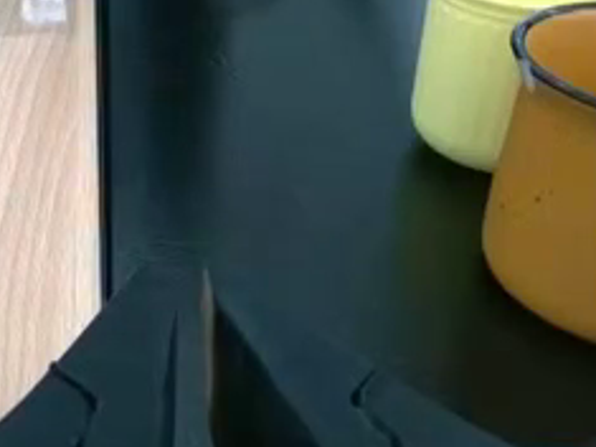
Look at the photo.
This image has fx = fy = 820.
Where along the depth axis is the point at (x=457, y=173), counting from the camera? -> 433 millimeters.
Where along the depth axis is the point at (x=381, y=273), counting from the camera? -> 360 millimeters.
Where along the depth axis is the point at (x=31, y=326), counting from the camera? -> 245 millimeters.
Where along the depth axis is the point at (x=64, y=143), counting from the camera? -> 334 millimeters.
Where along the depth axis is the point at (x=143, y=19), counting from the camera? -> 562 millimeters.
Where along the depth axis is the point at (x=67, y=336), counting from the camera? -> 244 millimeters.
